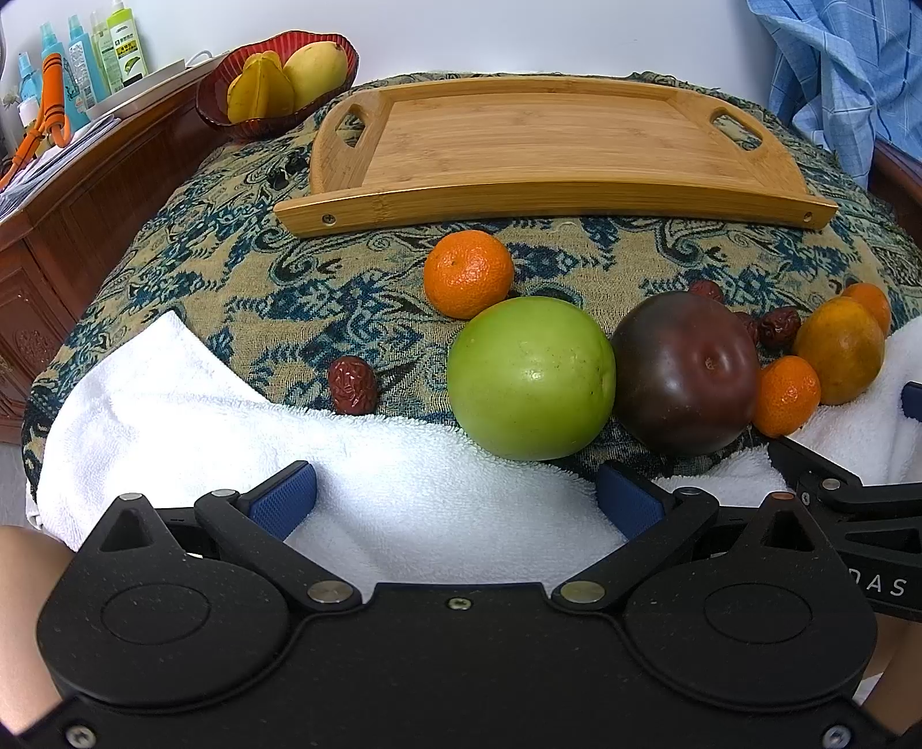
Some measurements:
After a left-right flip of the image, is the green apple to the left or right of the dark purple plum?
right
If the dark purple plum shifted slightly right in the frame, would the horizontal distance between the dark purple plum and the green apple shrink?
no
